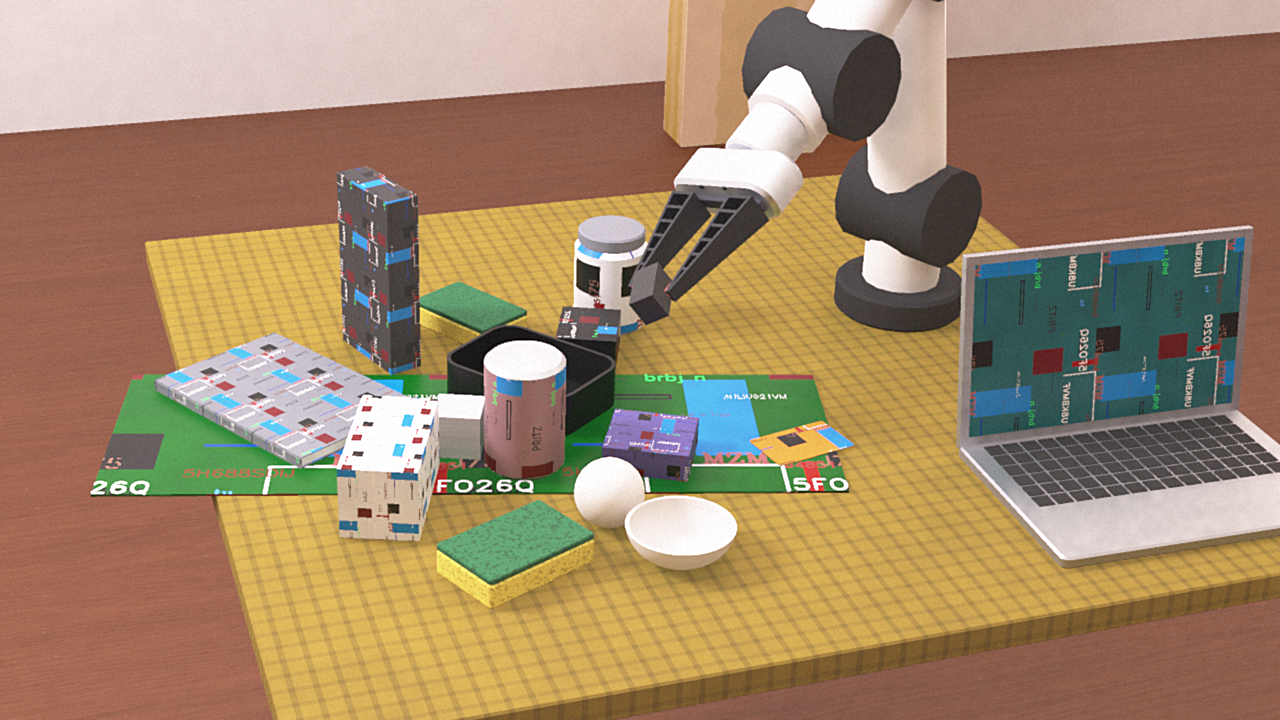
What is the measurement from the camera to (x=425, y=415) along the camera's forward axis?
67.88 inches

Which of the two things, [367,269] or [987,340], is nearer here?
[987,340]

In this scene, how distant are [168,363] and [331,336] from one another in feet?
4.778

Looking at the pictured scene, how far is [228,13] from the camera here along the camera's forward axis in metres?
4.401

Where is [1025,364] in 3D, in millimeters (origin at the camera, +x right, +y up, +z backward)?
(364, -4, -1825)

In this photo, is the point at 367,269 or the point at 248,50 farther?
the point at 248,50

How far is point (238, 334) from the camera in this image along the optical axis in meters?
2.014

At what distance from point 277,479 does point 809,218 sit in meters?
0.849

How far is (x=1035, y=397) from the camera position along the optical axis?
1.839 metres

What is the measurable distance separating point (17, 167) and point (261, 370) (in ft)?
8.183

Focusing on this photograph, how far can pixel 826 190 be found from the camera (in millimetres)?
2432

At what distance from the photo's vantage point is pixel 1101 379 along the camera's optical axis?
185.6 centimetres

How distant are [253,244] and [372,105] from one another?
2.435m

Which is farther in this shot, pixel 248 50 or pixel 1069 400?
pixel 248 50

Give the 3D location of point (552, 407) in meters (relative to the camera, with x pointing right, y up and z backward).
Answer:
(-0.079, -0.043, -1.738)

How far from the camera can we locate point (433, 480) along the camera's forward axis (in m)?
1.745

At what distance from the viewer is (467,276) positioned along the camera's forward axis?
216.3 centimetres
